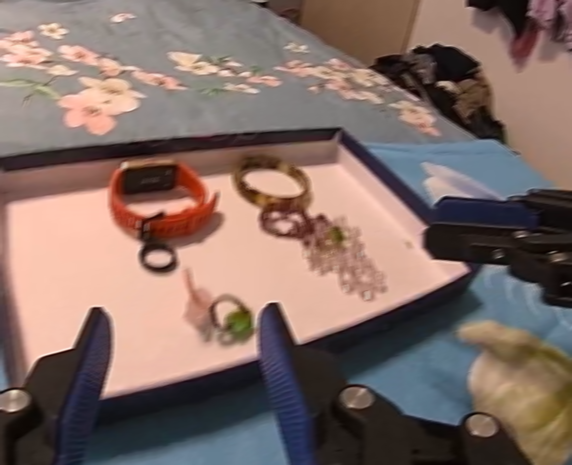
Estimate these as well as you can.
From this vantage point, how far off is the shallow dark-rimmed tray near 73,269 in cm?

22.8 centimetres

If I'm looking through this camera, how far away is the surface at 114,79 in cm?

56.6 centimetres

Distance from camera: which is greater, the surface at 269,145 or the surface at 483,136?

The surface at 483,136

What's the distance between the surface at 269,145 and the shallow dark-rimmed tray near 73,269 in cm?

19.6 centimetres

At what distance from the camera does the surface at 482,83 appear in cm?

161.3 centimetres

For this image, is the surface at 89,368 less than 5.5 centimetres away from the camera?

No

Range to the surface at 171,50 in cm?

85.7 centimetres

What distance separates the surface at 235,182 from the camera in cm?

32.7 centimetres

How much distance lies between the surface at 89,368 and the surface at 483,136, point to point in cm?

174.9 centimetres

